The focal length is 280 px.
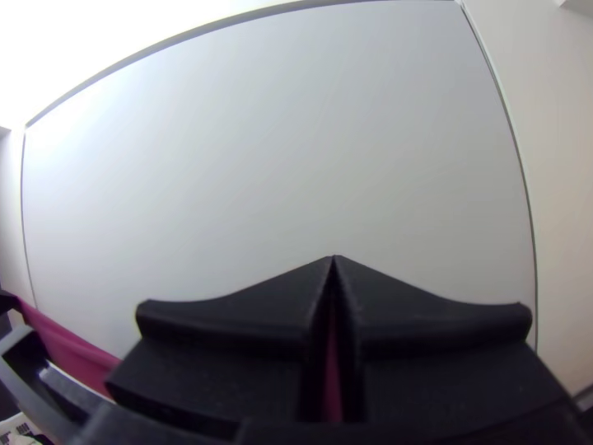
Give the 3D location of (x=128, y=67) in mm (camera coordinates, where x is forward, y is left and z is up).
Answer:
(713, 580, 481)

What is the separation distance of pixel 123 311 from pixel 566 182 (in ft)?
4.570

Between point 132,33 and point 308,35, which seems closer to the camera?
point 308,35

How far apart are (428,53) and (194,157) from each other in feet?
2.248

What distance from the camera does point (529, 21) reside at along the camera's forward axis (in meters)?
0.521

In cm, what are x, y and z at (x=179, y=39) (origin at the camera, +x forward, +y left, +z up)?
(68.9, 38.6, 54.5)

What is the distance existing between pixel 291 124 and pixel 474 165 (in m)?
0.473

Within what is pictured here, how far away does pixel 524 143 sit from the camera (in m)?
0.567

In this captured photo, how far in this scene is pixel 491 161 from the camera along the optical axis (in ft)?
1.941

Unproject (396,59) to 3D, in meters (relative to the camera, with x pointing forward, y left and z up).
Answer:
(0.614, -0.252, 0.422)

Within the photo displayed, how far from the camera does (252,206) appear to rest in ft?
2.185

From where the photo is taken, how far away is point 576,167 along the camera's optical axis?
540 mm

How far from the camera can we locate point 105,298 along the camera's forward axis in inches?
28.73

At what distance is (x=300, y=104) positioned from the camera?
0.647 metres

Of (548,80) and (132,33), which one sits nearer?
(548,80)

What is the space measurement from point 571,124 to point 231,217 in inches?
42.04

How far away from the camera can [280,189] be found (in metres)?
0.657

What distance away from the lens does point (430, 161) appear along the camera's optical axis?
0.614 metres

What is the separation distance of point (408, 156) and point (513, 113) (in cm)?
35.7

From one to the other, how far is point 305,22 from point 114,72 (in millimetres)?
664
